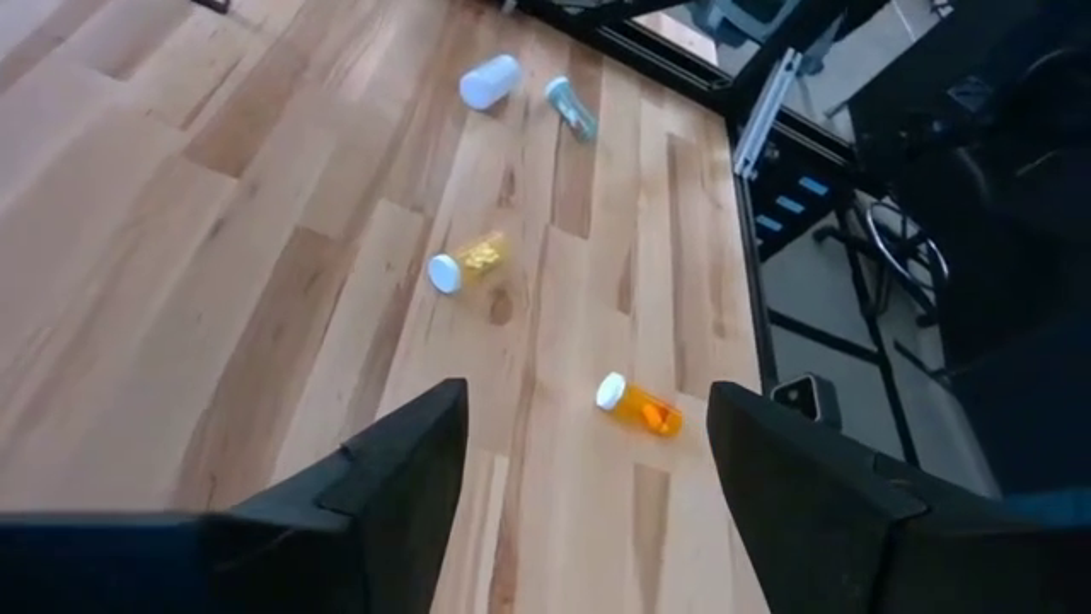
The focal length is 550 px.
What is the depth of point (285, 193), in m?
0.38
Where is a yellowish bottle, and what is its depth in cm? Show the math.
Position in the image: (623, 399)
Edge pixels: (600, 385), (677, 432)
Span in the image = √((677 − 600)² + (432 − 385)²) = 90 px
Real span ≈ 6.9 cm
Distance = focal length × real span ÷ span in the image = 550 × 6.9 ÷ 90 = 42.2 cm
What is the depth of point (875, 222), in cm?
247.5
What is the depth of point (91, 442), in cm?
26.4
